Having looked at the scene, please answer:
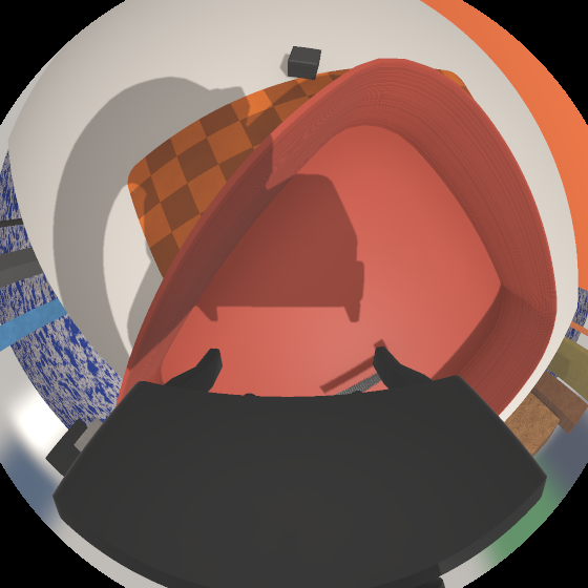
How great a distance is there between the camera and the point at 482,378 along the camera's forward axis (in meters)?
0.131

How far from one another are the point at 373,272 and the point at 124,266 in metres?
0.193

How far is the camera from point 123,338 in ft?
0.500

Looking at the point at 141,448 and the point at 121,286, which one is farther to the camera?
the point at 121,286

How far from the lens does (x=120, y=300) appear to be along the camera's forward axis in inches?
5.59

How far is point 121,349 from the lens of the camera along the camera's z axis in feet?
0.511

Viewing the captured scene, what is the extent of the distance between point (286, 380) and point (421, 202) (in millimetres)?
166

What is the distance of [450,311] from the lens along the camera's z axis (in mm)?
140

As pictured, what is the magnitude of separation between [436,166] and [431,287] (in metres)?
0.090

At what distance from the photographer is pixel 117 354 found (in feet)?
0.518

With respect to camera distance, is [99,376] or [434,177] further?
[99,376]

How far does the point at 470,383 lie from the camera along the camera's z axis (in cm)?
13.9

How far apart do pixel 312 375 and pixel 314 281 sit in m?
0.073

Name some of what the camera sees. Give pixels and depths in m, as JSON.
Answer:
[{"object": "bin", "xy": [362, 251], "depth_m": 0.128}, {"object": "cube", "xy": [303, 62], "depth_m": 0.076}]

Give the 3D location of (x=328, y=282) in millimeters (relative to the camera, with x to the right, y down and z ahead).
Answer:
(22, -7, 134)

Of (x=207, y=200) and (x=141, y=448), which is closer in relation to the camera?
(x=141, y=448)

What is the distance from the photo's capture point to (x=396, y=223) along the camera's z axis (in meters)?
0.123

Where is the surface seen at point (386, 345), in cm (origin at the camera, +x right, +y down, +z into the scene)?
(7.1, 4.0, 14.7)
